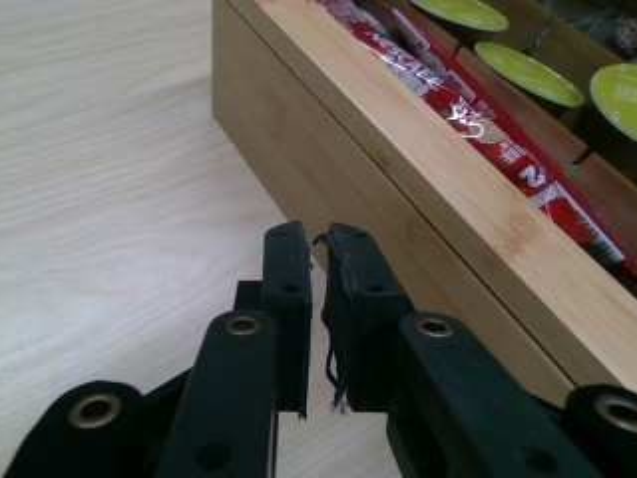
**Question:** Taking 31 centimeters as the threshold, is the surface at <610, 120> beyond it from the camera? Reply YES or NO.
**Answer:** NO

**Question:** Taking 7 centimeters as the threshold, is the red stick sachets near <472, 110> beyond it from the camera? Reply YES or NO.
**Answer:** YES

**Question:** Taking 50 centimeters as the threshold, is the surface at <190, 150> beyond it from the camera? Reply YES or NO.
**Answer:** NO

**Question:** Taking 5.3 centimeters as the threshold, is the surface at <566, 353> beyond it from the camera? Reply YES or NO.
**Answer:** YES

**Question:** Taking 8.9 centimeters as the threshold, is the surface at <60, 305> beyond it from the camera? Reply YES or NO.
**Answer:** YES

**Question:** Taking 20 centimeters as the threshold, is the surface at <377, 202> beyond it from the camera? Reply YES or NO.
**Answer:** NO

